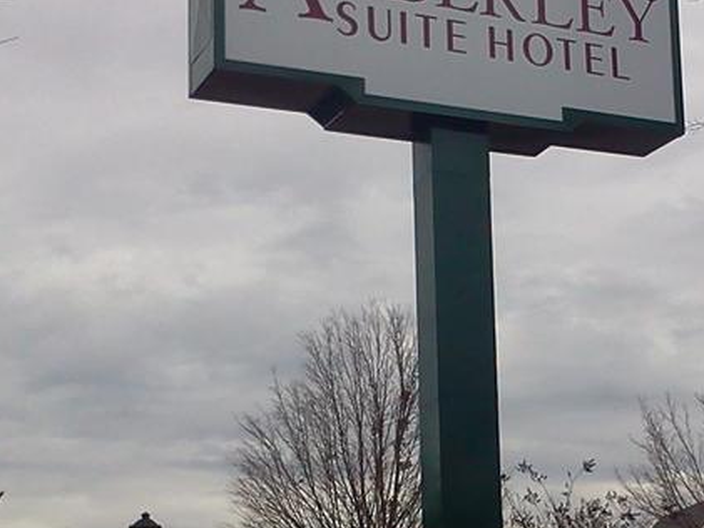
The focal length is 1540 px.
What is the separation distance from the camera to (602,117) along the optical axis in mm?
15115

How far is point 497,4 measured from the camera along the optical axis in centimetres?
1489

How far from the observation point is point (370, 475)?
42391 millimetres

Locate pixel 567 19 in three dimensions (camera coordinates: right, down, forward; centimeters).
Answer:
(215, -243, 1523)

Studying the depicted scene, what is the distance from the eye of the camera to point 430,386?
1333 cm

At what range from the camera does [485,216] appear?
1403 centimetres

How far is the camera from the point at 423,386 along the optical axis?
44.0 feet

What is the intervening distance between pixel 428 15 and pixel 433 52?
1.25ft

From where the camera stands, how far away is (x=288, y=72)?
13.9m

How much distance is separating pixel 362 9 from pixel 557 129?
2.20m

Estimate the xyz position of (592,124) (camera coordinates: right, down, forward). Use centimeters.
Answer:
(239, -139, 1513)

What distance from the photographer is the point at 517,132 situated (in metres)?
14.8

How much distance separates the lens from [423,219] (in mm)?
13972

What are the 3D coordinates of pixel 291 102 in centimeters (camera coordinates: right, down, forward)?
(-54, -150, 1449)
